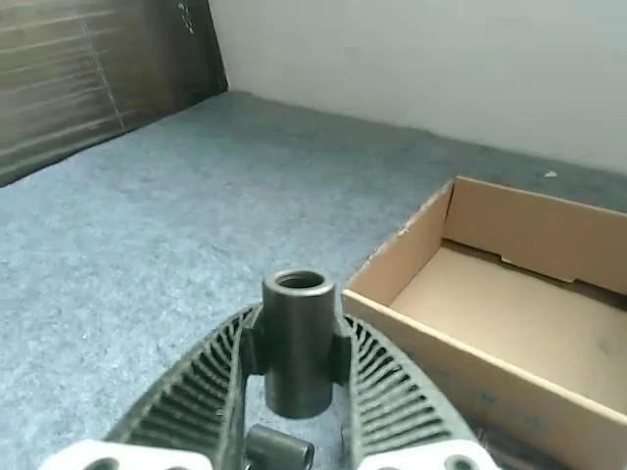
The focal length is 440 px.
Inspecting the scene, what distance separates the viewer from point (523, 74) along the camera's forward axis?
434mm

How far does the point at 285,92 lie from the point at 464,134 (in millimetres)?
293

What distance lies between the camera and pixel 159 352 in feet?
1.015

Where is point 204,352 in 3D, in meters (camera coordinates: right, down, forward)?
(-0.028, 0.027, 0.103)

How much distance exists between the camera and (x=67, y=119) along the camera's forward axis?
24.50 inches

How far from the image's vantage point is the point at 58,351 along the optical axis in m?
0.323

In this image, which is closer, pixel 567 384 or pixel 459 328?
pixel 567 384

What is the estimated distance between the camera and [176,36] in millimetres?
674

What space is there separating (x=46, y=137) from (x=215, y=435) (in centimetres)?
66.8

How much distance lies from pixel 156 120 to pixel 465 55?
0.480 m

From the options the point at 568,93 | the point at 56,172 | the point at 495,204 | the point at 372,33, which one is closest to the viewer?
the point at 495,204

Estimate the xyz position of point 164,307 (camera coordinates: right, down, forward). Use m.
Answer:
(-0.126, 0.057, 0.346)

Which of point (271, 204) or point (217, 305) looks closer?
point (217, 305)

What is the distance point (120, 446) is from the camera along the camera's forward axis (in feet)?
0.235

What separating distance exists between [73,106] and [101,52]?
0.084 metres

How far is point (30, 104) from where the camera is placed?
58.4cm

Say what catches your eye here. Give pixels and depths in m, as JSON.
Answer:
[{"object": "black sleeve", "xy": [298, 379], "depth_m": 0.116}]

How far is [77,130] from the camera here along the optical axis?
63.7cm
